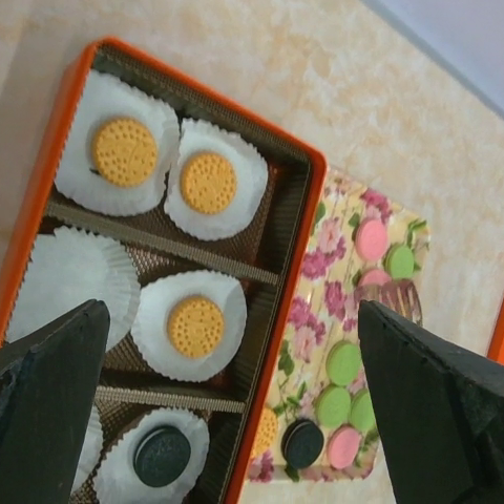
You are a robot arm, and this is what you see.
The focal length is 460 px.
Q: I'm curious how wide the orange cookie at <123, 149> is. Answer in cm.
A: Something like 4.6cm.
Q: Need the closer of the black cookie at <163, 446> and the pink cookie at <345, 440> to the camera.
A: The black cookie is closer to the camera.
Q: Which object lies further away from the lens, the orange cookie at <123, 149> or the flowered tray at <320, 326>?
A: The flowered tray is deeper.
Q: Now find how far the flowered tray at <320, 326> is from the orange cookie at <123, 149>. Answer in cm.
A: Estimated: 25.6cm.
